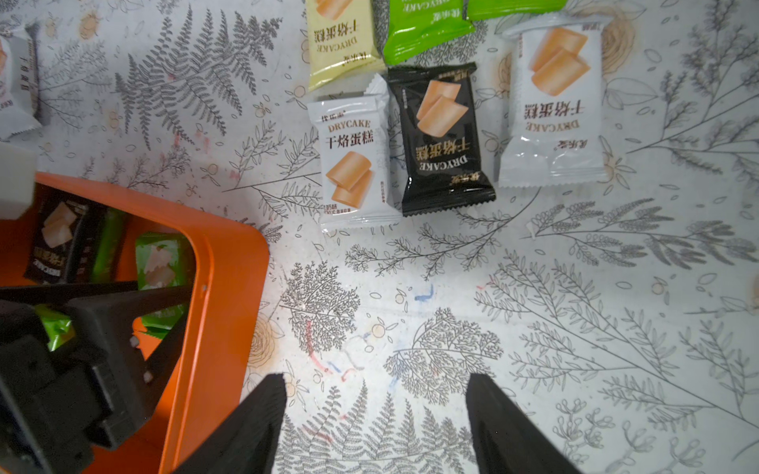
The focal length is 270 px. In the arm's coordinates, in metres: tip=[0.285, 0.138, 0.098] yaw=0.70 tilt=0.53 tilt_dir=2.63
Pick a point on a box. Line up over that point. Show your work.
Box: at (229, 254)
Where the gripper would land: (403, 322)
Offset right in the image ≈ -0.100 m
Offset up in the image ≈ 0.043 m
Image right, in the arm's axes = (cos(yaw), sin(yaw)) = (cos(0.70), sin(0.70)) = (0.765, 0.644)
Image up, in the arm's axes = (-sin(yaw), cos(yaw)) = (-0.644, 0.765)
Move = offset right * image right + offset up * image up = -0.100 * (0.765, 0.644) + 0.043 * (-0.644, 0.765) = (-0.104, -0.032) m
Target = tip + move = (0.285, 0.138) + (-0.104, -0.032) = (0.181, 0.106) m
Length of the move = sqrt((-0.104)^2 + (-0.032)^2) = 0.109 m
Lined up to begin with (within 0.02 m)? 0.109 >= 0.02, so no
